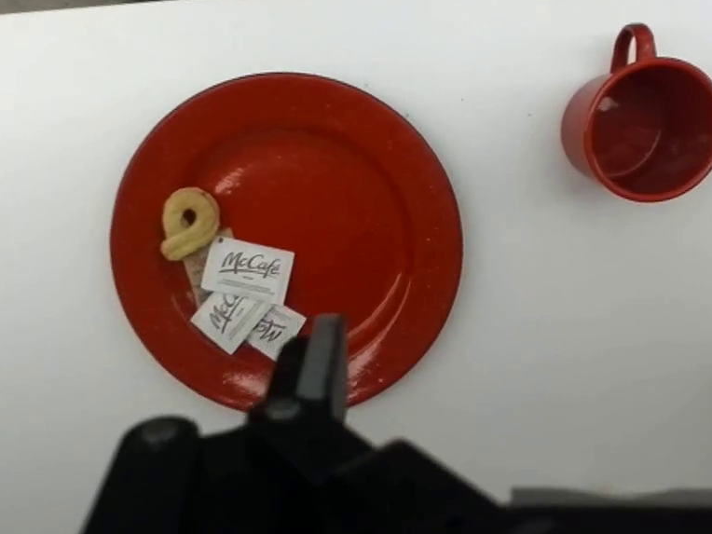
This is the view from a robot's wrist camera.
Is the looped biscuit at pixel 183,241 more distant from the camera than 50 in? no
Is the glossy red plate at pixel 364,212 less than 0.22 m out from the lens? no
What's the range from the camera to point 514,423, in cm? 54.9 cm
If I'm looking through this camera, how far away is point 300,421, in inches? 4.4 in
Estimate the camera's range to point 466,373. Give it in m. 0.543 m
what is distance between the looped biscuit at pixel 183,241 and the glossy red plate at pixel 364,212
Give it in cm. 13.5 cm
